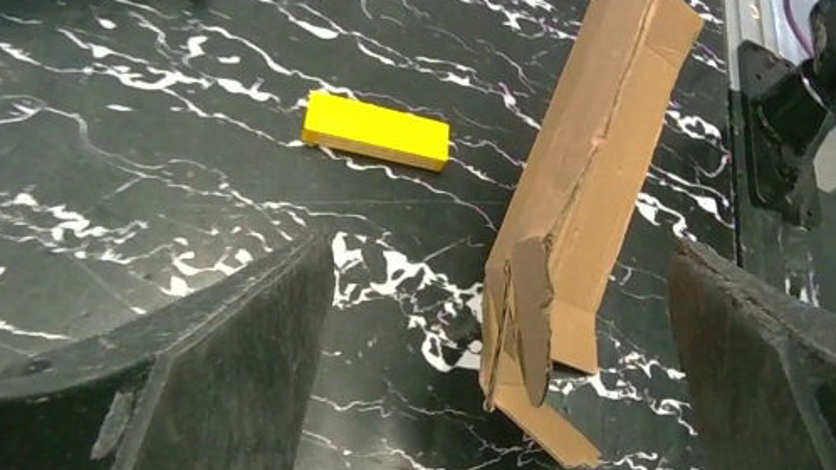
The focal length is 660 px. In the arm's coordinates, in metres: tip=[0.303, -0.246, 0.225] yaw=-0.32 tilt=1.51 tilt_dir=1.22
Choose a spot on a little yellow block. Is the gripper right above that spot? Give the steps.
Little yellow block: pixel (351, 125)
Spot straight below the gripper: (311, 453)
Gap right in the picture: about -0.012 m (as if seen from straight overhead; perspective puts the point's pixel right of the landing spot)
Gap up in the picture: about 0.179 m
Picture right, in the arm's axes = (cos(yaw), sin(yaw)) = (cos(-0.32), sin(-0.32)) = (0.949, -0.315)
Picture up, in the arm's axes = (-sin(yaw), cos(yaw)) = (0.315, 0.949)
Move = gap right * picture right + gap up * picture up = -0.012 * (0.949, -0.315) + 0.179 * (0.315, 0.949) = (0.045, 0.174) m
Goal = tip + move = (0.303, -0.246) + (0.045, 0.174) = (0.348, -0.072) m
Distance to move = sqrt(0.045^2 + 0.174^2) = 0.180 m
Lined up (within 0.02 m)? 0.180 >= 0.02, so no
